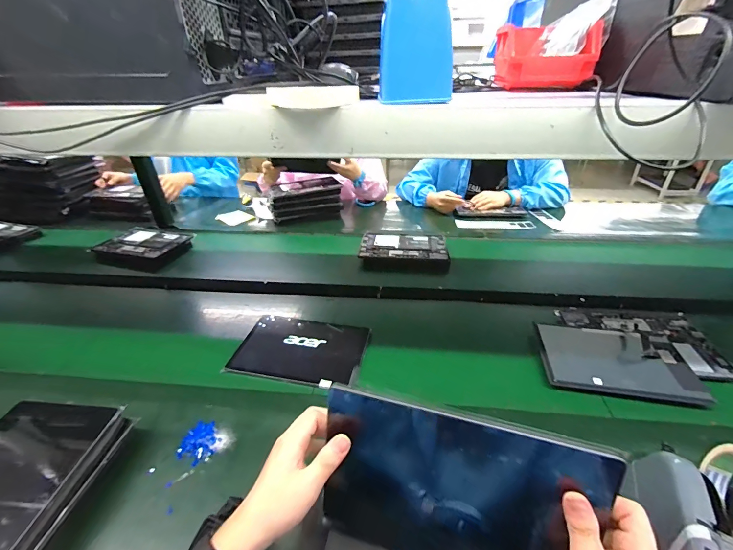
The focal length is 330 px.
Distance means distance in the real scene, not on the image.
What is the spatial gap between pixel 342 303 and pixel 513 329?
39.5 centimetres

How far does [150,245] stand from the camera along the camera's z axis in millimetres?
1088

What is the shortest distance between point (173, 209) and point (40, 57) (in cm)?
120.9

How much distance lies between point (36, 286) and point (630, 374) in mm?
1488

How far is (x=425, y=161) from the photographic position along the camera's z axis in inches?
57.42

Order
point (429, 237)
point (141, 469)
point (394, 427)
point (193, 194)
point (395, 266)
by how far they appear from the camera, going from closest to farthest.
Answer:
point (141, 469)
point (394, 427)
point (395, 266)
point (429, 237)
point (193, 194)

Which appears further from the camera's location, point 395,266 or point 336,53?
point 395,266

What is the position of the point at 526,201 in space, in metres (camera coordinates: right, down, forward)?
(0.621, -0.286, 1.298)

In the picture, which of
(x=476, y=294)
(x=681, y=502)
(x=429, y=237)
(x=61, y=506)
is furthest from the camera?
(x=429, y=237)

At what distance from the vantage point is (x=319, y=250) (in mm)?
1248

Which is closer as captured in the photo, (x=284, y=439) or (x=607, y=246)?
(x=284, y=439)

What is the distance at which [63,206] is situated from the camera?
1.279m

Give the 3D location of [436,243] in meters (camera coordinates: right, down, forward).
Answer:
(0.215, -0.097, 1.025)

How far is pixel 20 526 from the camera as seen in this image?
0.387m

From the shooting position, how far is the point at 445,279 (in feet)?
3.182

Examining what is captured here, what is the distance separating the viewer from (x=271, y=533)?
0.965ft

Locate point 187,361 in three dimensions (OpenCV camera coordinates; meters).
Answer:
(-0.369, 0.178, 0.689)

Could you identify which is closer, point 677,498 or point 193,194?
point 677,498

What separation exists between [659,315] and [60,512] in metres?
1.083

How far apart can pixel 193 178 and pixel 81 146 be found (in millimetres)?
1240

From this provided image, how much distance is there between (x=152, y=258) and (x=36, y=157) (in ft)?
2.177

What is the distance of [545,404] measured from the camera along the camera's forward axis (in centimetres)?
55.3

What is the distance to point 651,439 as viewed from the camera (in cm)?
50.5
